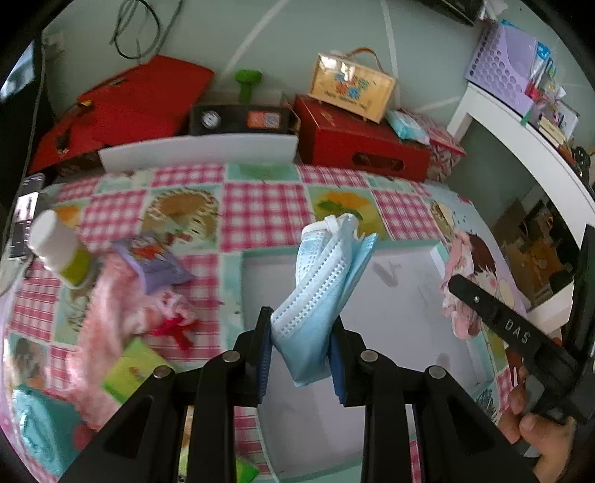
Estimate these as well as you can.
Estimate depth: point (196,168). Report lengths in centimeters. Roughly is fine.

33

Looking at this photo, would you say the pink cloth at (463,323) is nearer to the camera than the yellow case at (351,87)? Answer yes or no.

Yes.

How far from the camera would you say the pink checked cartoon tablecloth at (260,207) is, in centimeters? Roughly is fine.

31

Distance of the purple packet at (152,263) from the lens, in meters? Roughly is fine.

0.21

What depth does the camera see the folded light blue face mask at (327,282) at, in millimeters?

108

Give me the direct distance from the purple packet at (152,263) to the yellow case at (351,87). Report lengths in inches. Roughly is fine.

22

